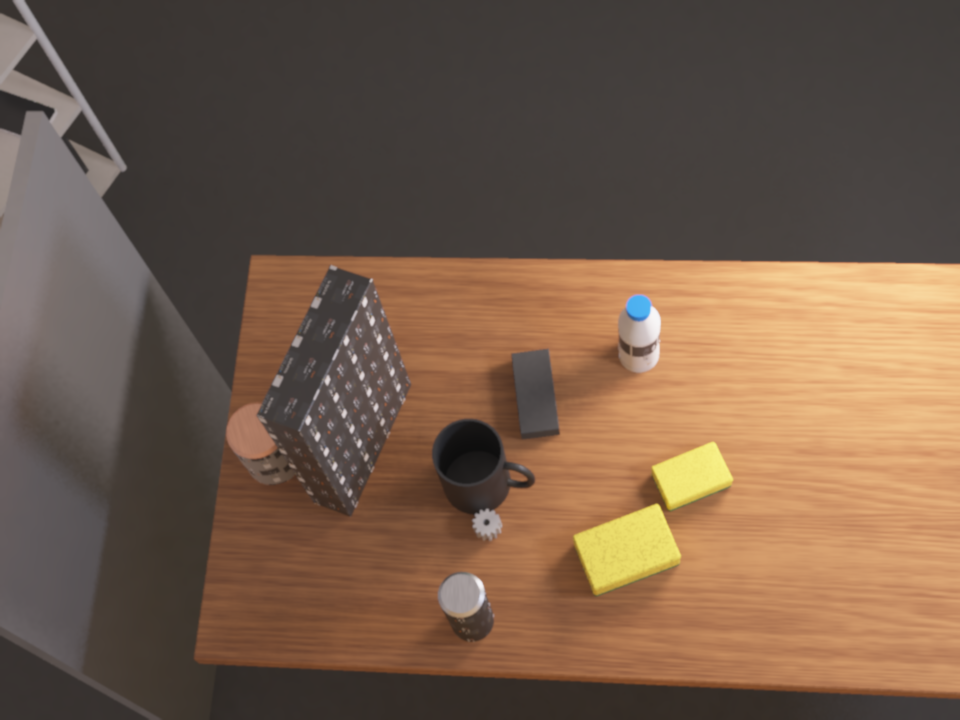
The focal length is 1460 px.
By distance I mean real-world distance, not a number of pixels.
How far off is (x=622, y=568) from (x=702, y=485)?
5.74 inches

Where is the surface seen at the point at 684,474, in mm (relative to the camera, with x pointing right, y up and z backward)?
(252, -141, -1795)

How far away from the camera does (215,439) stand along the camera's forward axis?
2.433 m

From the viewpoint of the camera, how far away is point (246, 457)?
1.774m

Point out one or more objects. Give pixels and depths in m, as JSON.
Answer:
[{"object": "mug", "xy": [473, 462], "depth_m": 1.851}, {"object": "can", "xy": [257, 447], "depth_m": 1.773}]

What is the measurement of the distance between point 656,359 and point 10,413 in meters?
0.793

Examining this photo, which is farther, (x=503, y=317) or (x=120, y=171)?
(x=120, y=171)

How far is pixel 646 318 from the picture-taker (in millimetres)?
1763

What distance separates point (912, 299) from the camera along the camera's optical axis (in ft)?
6.184

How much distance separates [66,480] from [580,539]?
0.641 meters

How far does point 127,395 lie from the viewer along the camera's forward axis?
2.018 m

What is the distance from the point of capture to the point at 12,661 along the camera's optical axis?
2.504 m

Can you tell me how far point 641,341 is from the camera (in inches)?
70.59

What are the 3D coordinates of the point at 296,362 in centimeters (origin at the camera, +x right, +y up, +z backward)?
(-20.0, -0.3, -159.2)

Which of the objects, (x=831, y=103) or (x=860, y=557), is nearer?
(x=860, y=557)

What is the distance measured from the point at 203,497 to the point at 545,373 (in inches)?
30.04

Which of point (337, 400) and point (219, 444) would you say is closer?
point (337, 400)

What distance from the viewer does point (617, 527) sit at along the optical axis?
1768mm
